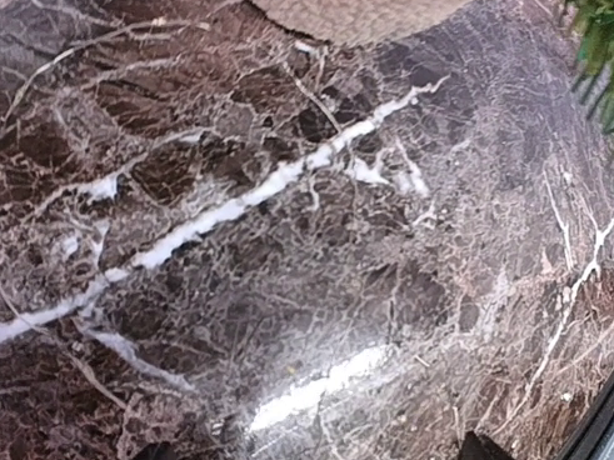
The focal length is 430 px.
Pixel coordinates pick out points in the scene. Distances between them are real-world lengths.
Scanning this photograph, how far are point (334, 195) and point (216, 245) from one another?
0.049 meters

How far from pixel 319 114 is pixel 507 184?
0.123 m

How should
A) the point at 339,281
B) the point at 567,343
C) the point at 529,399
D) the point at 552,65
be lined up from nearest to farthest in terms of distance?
the point at 339,281 → the point at 529,399 → the point at 567,343 → the point at 552,65

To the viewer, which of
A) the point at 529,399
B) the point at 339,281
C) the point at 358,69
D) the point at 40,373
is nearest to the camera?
the point at 40,373

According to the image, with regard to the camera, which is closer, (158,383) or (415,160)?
(158,383)

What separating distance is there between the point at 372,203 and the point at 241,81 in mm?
67

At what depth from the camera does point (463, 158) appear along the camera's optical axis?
0.657 ft

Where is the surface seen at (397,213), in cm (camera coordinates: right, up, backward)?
(3.6, 0.7, -17.1)

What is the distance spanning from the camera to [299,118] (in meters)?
0.153

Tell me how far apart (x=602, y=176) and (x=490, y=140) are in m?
0.180

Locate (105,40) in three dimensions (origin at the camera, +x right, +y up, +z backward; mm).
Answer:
(-65, 61, -119)

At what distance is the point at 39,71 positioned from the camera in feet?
0.351

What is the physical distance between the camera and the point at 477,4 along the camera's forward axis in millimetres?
240

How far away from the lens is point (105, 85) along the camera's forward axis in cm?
11.8

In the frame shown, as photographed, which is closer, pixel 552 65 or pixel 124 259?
pixel 124 259

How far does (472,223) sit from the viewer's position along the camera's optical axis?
0.196 m

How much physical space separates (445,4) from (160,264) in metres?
0.125

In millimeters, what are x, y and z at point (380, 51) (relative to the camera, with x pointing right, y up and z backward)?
(33, 81, -182)

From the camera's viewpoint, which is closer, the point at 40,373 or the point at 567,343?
the point at 40,373

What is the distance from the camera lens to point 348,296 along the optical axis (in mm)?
153

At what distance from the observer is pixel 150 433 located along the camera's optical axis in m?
0.110

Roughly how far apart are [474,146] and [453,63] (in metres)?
0.048

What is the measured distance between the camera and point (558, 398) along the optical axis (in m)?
0.225
